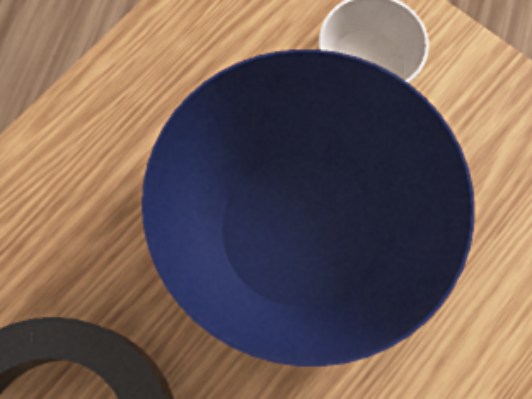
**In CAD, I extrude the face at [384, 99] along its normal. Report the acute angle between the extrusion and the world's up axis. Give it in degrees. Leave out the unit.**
73

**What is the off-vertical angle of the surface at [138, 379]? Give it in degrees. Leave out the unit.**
90

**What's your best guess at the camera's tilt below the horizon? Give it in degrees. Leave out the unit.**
71

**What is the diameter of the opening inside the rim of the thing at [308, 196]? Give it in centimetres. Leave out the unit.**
13.7

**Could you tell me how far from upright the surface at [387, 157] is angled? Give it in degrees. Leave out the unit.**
38

